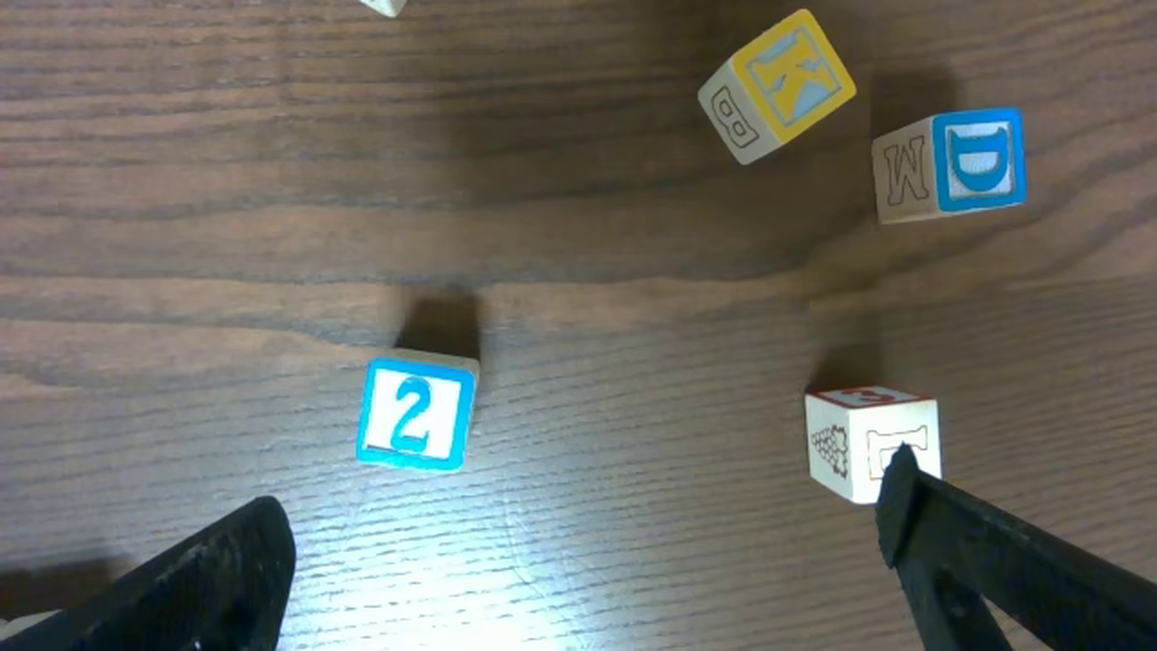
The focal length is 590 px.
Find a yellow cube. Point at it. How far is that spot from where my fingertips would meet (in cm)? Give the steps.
Where the fingertips would meet: at (571, 538), depth: about 9.5 cm
Yellow cube: at (781, 84), depth: about 17.1 cm
Forward = object depth - fingertip depth = 17.1 - 9.5 = 7.6 cm
Right of the fingertips: about 6.1 cm
Down from the fingertips: about -10.5 cm
Total distance = sqrt(forward^2 + right^2 + down^2) = sqrt(7.6^2 + 6.1^2 + (-10.5)^2) = 14.3 cm
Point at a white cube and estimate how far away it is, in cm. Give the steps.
Position in the image: (420, 382)
Edge pixels: (409, 466), (425, 354)
Size in the image = sqrt((425 - 409)^2 + (466 - 354)^2) = 113 px
Actual size: about 3.2 cm
Depth = focal length * actual size / size in the image = 590 * 3.2 / 113 = 16.7 cm
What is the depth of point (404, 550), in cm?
19.5
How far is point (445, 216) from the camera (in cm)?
19.1
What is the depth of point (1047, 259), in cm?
21.7
